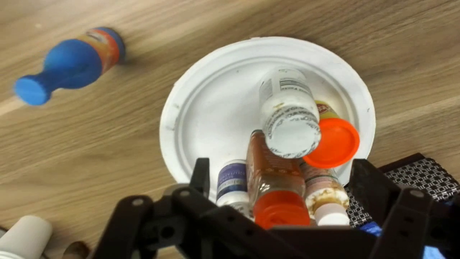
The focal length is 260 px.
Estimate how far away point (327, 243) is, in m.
0.088
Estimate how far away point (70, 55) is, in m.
0.173
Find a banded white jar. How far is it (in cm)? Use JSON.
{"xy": [289, 111], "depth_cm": 18.6}
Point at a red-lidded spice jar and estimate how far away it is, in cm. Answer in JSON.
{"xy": [276, 180], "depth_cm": 21.7}
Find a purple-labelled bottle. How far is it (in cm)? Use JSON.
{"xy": [232, 180], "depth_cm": 27.2}
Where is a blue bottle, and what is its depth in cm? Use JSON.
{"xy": [76, 64], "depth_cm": 17.3}
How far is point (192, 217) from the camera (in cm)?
10.0
